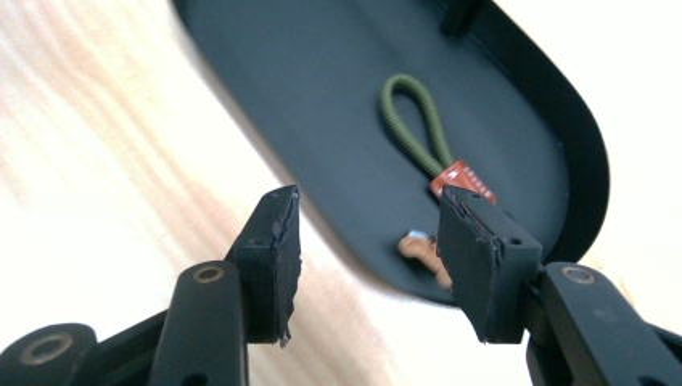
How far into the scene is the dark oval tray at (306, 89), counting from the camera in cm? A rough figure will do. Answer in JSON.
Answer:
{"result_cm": 22}
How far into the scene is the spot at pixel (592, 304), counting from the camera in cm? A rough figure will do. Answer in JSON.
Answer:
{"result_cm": 6}
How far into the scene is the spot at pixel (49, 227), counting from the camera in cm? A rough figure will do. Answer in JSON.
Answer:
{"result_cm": 19}
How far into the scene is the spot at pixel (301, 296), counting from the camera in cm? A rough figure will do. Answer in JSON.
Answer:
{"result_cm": 19}
